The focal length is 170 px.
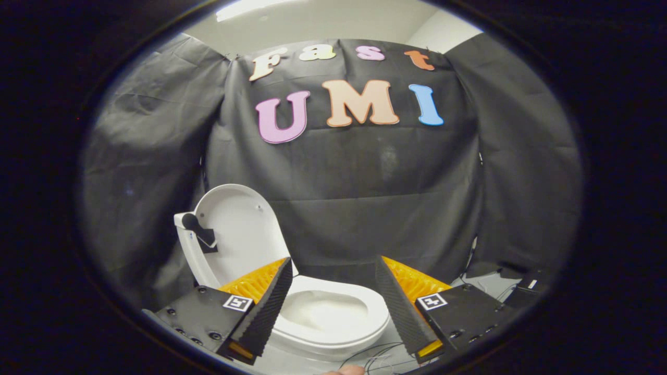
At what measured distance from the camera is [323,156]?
29.26 inches

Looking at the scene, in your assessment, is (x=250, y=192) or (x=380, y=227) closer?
(x=250, y=192)

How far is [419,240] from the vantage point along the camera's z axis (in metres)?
0.743

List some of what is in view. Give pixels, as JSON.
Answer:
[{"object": "white toilet", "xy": [333, 322]}]

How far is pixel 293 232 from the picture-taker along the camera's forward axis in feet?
2.477

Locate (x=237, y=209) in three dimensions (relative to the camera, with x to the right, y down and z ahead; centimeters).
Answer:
(-31.5, 5.3, 47.3)

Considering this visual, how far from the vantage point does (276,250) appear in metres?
0.572

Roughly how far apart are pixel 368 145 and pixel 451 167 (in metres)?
0.458

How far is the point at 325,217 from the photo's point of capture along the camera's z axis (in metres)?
0.755

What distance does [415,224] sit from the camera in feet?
2.452

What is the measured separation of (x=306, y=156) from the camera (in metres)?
0.747

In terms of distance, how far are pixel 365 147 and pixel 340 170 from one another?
163 mm

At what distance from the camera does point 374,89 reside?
0.672 metres

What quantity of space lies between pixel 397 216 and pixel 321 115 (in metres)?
0.638

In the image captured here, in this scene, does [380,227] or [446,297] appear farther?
[380,227]

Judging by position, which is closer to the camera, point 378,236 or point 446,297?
point 446,297

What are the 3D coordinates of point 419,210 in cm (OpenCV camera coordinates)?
(39.0, 8.6, 74.7)

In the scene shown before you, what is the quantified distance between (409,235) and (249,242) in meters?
0.685
